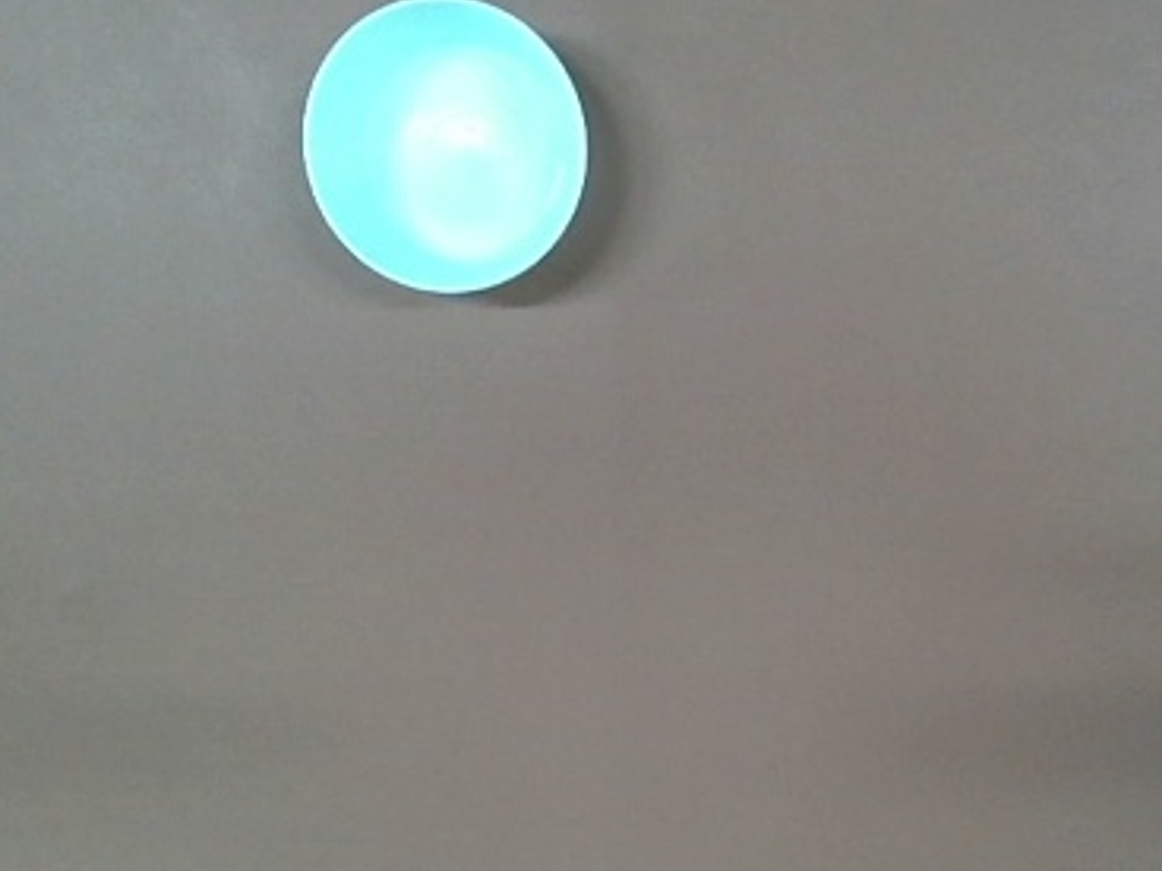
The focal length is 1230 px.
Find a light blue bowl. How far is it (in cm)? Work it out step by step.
Location: (446, 146)
Opposite edges: (304, 143), (585, 143)
Size in pixels = 585 - 304 = 281 px
Physical size ≈ 11.9 cm
Depth = focal length * physical size / size in pixels = 1230 * 11.9 / 281 = 52.1 cm
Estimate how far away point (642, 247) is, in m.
0.562
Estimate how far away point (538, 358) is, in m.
0.574
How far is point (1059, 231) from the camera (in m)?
0.555
